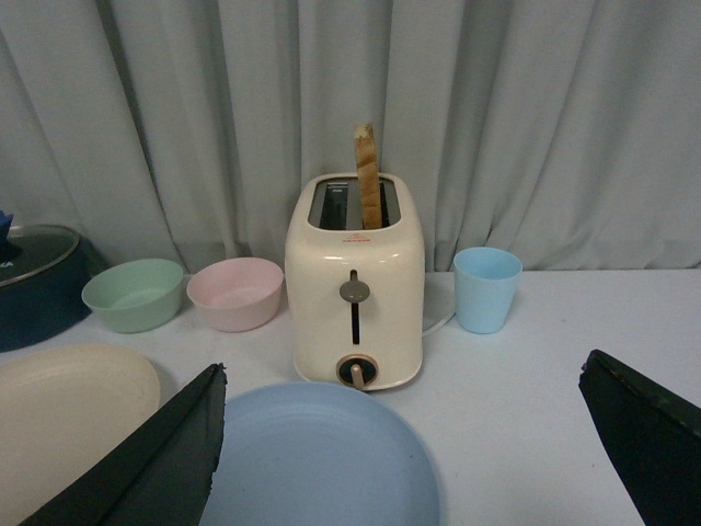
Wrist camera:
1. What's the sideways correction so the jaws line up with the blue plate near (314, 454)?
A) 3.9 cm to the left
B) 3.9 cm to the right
A
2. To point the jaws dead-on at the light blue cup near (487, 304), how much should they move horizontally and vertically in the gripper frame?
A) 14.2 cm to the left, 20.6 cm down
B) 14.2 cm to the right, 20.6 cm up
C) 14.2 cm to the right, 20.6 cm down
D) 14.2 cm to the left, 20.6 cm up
C
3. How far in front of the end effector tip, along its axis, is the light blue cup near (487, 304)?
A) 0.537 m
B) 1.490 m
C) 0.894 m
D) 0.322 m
D
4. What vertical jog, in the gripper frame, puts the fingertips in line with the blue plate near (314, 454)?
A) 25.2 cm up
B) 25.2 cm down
B
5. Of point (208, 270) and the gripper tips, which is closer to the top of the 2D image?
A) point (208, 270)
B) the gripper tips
A
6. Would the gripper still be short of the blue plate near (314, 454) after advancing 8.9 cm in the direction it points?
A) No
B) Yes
B
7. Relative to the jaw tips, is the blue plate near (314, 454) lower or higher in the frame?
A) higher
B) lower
B
